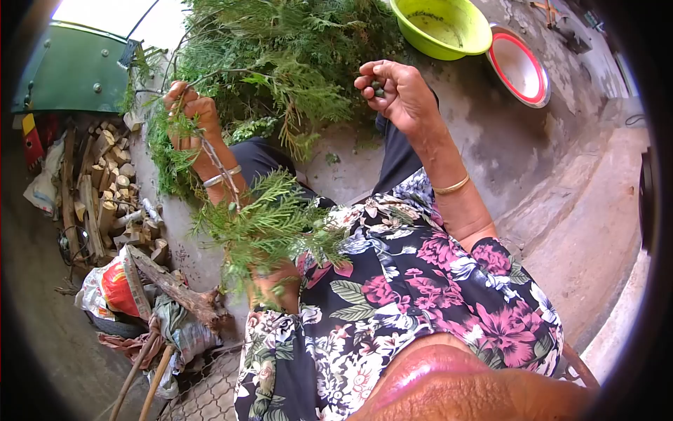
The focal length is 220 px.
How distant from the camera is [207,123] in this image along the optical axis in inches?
8.67

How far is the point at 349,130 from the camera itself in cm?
83.6

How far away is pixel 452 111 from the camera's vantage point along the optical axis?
0.754 m

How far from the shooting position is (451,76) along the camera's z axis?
28.09 inches

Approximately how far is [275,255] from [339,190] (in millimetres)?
681

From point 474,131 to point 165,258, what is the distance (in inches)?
72.48

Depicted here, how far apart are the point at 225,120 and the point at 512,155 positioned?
4.220 feet

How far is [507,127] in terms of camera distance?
0.694 m

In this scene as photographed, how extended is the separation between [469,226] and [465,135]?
0.689 meters

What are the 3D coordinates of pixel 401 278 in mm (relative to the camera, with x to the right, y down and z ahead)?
(80, 82, 213)

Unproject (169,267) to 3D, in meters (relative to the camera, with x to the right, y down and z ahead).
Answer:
(-1.034, 0.427, 1.088)

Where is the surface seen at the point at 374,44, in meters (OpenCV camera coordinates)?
(0.195, -0.651, 0.708)

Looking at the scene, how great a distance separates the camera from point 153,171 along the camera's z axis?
3.465 feet

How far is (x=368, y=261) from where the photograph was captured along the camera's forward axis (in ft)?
0.838

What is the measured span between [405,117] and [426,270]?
0.183m

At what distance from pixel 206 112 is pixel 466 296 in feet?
1.198

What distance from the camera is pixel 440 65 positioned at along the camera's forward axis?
0.718 meters

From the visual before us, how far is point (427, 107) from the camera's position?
0.212 metres
